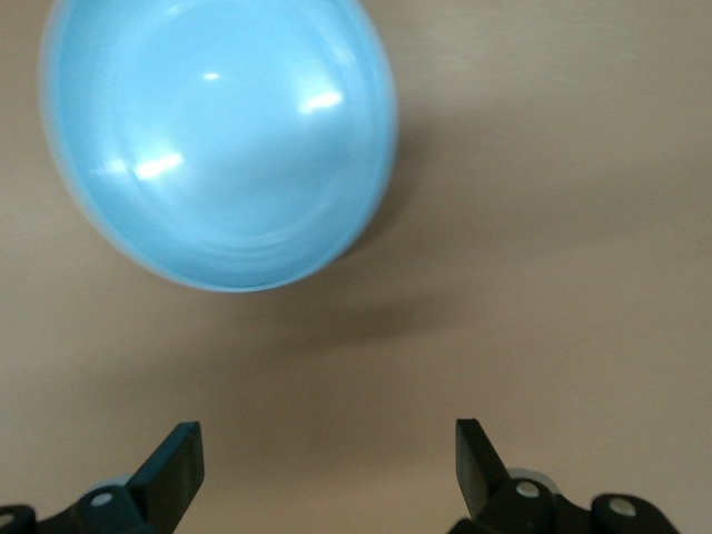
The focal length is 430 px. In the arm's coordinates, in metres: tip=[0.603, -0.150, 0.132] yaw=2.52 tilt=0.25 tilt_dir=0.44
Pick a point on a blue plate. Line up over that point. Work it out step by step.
Blue plate: pixel (220, 130)
Where the gripper would land: (364, 291)
Gap right in the image ≈ -0.086 m
Gap up in the image ≈ 0.105 m
Image right, in the arm's axes = (cos(yaw), sin(yaw)) = (cos(2.52), sin(2.52)) = (-0.813, 0.582)
Image up, in the arm's axes = (-sin(yaw), cos(yaw)) = (-0.582, -0.813)
Move = gap right × image right + gap up × image up = -0.086 × (-0.813, 0.582) + 0.105 × (-0.582, -0.813) = (0.009, -0.135) m
New position = tip + move = (0.603, -0.150) + (0.009, -0.135) = (0.612, -0.285) m
Distance to move = √(0.009² + (-0.135)²) = 0.135 m
Lined up to begin with (within 0.02 m)? 0.135 ≥ 0.02, so no
